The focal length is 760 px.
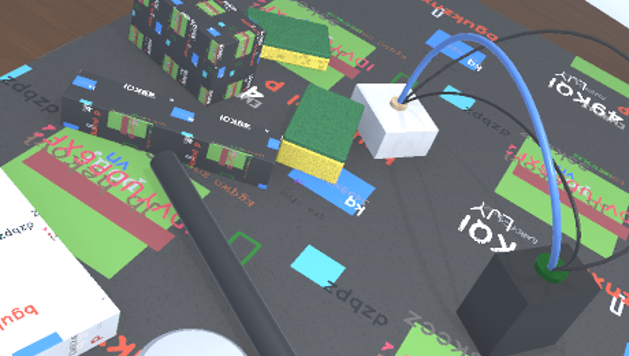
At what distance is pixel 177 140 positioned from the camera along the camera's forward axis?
705 millimetres

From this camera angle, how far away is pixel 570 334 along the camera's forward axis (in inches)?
27.68

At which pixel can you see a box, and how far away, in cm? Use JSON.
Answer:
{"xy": [196, 34], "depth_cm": 75.9}

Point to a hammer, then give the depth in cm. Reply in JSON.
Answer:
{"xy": [270, 347], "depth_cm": 57.5}

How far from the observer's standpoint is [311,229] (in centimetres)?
70.8

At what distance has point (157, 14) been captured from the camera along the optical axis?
787mm

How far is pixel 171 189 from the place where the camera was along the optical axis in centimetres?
66.8

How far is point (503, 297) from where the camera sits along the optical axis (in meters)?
0.620

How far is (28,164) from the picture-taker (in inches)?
26.37

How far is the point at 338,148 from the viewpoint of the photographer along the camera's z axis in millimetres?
746
